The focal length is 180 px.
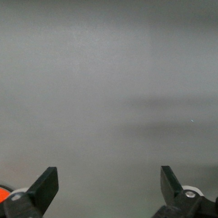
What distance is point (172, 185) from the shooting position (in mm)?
115

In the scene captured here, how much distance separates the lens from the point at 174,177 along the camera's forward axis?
12.8 centimetres

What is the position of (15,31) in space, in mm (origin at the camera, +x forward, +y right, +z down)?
(509, -260, -217)

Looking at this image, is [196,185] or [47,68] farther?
[196,185]

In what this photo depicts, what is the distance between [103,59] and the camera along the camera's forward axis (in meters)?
0.51

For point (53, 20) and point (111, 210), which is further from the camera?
point (111, 210)

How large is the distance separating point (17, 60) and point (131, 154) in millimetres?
447

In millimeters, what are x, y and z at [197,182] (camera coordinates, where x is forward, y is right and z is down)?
(572, 300, 249)

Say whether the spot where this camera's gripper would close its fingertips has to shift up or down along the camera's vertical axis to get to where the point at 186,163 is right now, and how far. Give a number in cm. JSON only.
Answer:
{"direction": "down", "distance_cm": 11.6}

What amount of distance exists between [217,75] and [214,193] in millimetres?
403

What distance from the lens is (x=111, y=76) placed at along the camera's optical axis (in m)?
0.51

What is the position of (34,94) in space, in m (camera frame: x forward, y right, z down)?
(0.548, -0.224, -0.043)

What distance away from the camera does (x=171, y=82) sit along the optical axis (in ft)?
1.65

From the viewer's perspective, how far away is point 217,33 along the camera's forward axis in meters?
0.46

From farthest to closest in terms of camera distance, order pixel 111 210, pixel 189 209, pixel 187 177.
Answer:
pixel 111 210, pixel 187 177, pixel 189 209

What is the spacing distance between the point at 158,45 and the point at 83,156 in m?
0.41

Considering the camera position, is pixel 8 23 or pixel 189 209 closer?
pixel 189 209

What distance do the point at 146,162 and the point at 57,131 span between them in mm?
306

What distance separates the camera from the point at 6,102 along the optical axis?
56.2 cm

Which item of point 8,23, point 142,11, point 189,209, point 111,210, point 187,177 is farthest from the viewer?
point 111,210

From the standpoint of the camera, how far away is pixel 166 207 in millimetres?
86

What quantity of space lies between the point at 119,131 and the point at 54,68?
26.8cm

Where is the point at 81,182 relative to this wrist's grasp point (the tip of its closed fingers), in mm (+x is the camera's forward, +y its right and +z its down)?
(445, -96, 187)

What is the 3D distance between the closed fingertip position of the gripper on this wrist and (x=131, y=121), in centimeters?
38.4

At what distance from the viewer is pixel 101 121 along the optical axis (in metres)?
0.55

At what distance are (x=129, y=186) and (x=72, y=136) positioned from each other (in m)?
0.26

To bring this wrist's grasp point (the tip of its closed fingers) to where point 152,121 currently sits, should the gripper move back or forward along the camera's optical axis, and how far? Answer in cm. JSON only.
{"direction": "forward", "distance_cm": 37.1}
